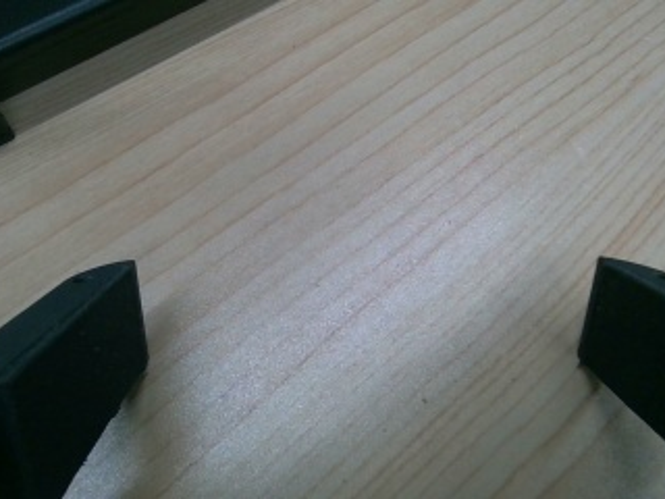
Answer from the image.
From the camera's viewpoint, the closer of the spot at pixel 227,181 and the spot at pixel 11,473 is the spot at pixel 11,473.
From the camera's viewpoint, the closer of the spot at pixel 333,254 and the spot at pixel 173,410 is the spot at pixel 173,410.
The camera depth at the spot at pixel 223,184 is 14.2 cm.
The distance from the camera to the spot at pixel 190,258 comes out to 13.2 cm.
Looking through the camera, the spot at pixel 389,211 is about 14.3 cm away.
